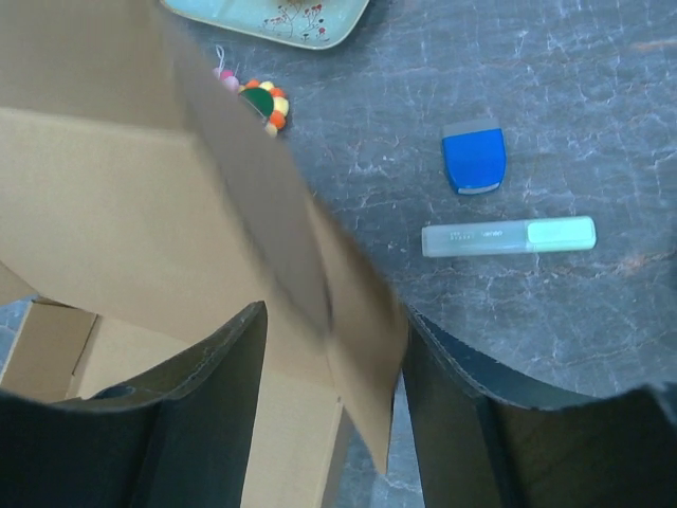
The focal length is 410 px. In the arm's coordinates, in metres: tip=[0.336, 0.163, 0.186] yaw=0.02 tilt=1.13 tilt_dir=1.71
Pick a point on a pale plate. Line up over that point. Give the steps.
Pale plate: at (311, 25)
Where the gripper would land: (387, 337)
Offset right in the picture ≈ -0.056 m
Offset up in the picture ≈ 0.277 m
Picture right, in the arm's axes = (cos(yaw), sin(yaw)) = (cos(0.02), sin(0.02)) = (1.000, 0.020)
Picture up, in the arm's axes = (-sin(yaw), cos(yaw)) = (-0.020, 1.000)
Move = offset right · picture right + offset up · picture up = -0.056 · (1.000, 0.020) + 0.277 · (-0.020, 1.000) = (-0.062, 0.276) m
New position = tip + move = (0.336, 0.163) + (-0.062, 0.276) = (0.274, 0.439) m
Length of the move = √((-0.062)² + 0.276²) = 0.283 m
Lined up to begin with (within 0.02 m)? 0.283 ≥ 0.02, so no
